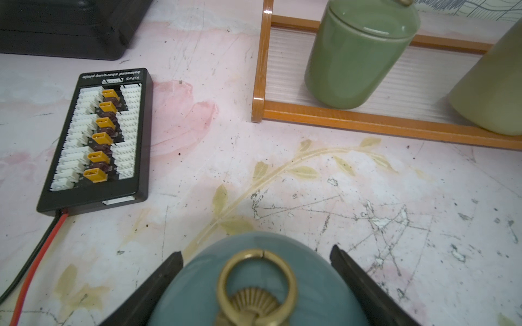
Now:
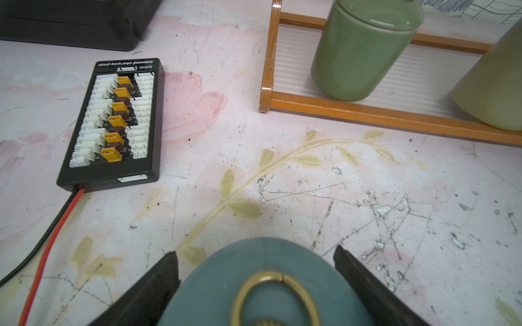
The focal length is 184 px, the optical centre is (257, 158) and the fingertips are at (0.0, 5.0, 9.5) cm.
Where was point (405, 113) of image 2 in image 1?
[402, 119]
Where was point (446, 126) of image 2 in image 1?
[444, 133]
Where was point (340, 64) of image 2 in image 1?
[334, 72]
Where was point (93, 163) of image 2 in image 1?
[77, 185]
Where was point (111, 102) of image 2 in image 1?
[96, 117]
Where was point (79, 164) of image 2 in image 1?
[61, 187]
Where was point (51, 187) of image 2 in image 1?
[33, 211]
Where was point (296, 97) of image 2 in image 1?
[290, 106]
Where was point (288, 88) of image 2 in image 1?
[281, 97]
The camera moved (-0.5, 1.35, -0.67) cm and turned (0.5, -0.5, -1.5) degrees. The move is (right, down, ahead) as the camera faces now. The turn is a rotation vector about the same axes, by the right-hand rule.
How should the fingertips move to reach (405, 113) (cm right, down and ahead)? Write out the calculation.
Match in image 1: (402, 119)
Lens distortion: small
Without the rotation = (402, 119) rotated by (-0.5, 0.5, 1.5) degrees = (405, 124)
Disparity in y = 124 - 113 = 11 px
Pixels from centre = 124 - 158 = -34 px
Depth = (focal length × move down - pixels from centre × move ahead) / disparity = (184 × 1.35 - (-34) × (-0.67)) / 11 = (248.4 - 22.78) / 11 = 225.62 / 11 = 20.5 cm
Right of the camera ≈ 16.6 cm
Down from the camera ≈ -4.7 cm
From the fingertips = (right, down, depth) - fingertips = (16.6, -4.7, 20.5) - (0.0, 5.0, 9.5) = (16.6, -9.7, 11.0) cm
If I closed now, would that point be between the fingertips? no
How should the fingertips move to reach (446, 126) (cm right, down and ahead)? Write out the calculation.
Match in image 1: (444, 133)
Lens distortion: small
Without the rotation = (444, 133) rotated by (-0.5, 0.5, 1.5) degrees = (448, 139)
Disparity in y = 139 - 126 = 13 px
Pixels from centre = 139 - 158 = -19 px
Depth = (focal length × move down - pixels from centre × move ahead) / disparity = (184 × 1.35 - (-19) × (-0.67)) / 13 = (248.4 - 12.73) / 13 = 235.67 / 13 = 18.1 cm
Right of the camera ≈ 18.7 cm
Down from the camera ≈ -2.9 cm
From the fingertips = (right, down, depth) - fingertips = (18.7, -2.9, 18.1) - (0.0, 5.0, 9.5) = (18.7, -7.9, 8.6) cm
If I closed now, would that point be between the fingertips? no
